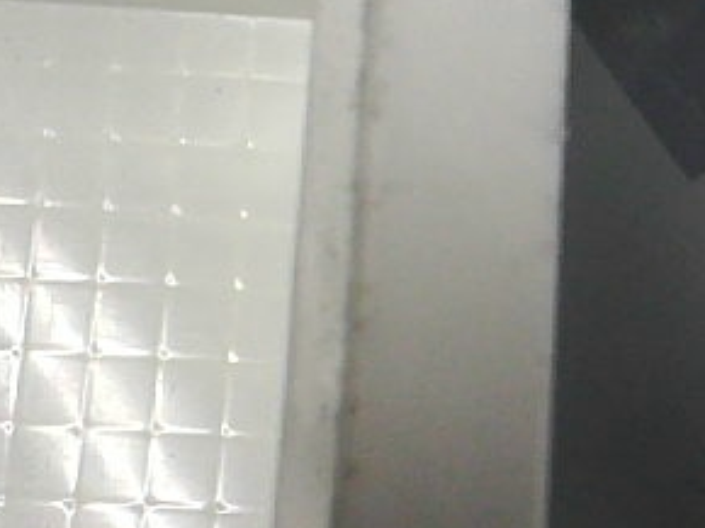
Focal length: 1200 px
depth at pixel (378, 169)	9 centimeters
depth at pixel (312, 191)	9 centimeters
depth at pixel (256, 302)	54 centimeters
depth at pixel (283, 47)	57 centimeters
depth at pixel (52, 302)	48 centimeters
depth at pixel (168, 193)	48 centimeters
